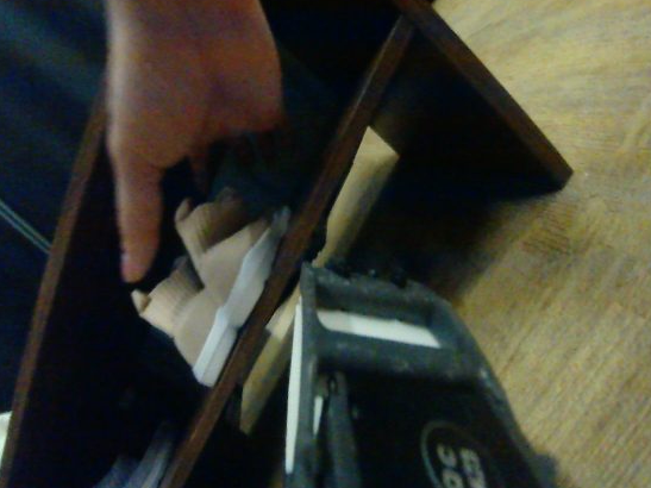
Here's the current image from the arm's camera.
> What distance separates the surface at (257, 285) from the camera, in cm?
The range from the camera to the surface at (257, 285) is 19.5 cm.
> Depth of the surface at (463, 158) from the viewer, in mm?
Measured from the camera, the surface at (463, 158) is 287 mm away.
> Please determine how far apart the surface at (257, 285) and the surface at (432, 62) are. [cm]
The distance separating the surface at (257, 285) and the surface at (432, 62) is roughly 15.5 cm.
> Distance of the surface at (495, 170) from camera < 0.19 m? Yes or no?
no
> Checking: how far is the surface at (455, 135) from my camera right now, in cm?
The depth of the surface at (455, 135) is 25.3 cm.
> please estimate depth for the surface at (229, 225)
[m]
Measured from the camera, the surface at (229, 225) is 0.219 m away.
